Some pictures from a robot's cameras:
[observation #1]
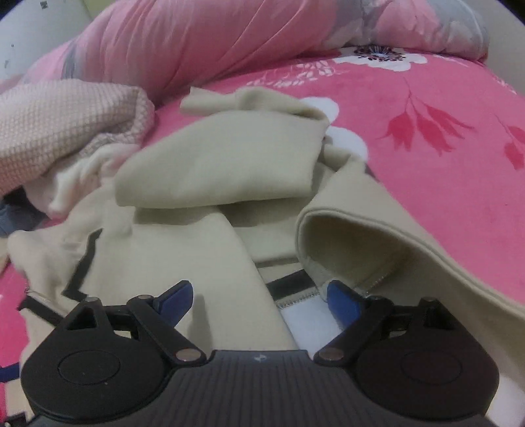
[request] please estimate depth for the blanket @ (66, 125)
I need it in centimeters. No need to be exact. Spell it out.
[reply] Twenty-seven centimetres
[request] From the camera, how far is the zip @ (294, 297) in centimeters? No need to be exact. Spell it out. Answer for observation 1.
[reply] Sixteen centimetres
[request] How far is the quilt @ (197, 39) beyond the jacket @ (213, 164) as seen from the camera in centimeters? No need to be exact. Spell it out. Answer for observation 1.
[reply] Fourteen centimetres
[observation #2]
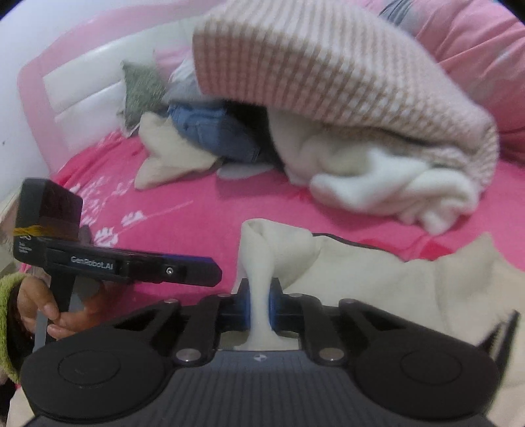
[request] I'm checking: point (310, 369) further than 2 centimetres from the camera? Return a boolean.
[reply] True
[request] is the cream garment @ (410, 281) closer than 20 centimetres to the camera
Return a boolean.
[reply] True
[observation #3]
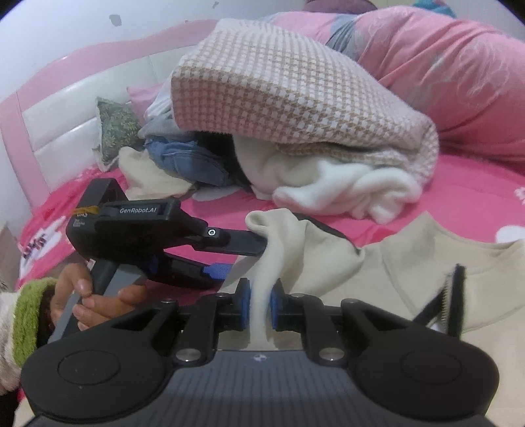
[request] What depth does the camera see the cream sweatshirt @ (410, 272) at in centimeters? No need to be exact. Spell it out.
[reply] Eighteen centimetres
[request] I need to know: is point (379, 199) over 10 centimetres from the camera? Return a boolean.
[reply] True
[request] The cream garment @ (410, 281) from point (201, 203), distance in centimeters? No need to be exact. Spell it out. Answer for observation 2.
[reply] Twenty-six centimetres
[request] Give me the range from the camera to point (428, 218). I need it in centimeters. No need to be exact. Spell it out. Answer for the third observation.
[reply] Twenty centimetres
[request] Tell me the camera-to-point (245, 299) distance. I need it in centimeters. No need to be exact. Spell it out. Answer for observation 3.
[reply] Ten centimetres
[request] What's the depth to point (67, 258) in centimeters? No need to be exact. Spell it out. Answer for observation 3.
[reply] Thirty-two centimetres
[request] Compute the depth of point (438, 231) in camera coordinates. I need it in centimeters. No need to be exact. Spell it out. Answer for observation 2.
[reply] Twenty centimetres
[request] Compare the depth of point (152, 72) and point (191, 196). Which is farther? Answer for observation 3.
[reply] Point (152, 72)
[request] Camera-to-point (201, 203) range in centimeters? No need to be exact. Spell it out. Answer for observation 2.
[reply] Thirty-one centimetres
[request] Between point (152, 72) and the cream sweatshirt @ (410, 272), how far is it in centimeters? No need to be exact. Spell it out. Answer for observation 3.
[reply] One hundred thirteen centimetres
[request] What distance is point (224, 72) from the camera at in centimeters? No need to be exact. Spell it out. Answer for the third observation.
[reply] Twenty-three centimetres
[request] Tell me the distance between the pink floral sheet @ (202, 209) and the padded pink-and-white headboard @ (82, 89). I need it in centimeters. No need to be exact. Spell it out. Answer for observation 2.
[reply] Eighty-two centimetres
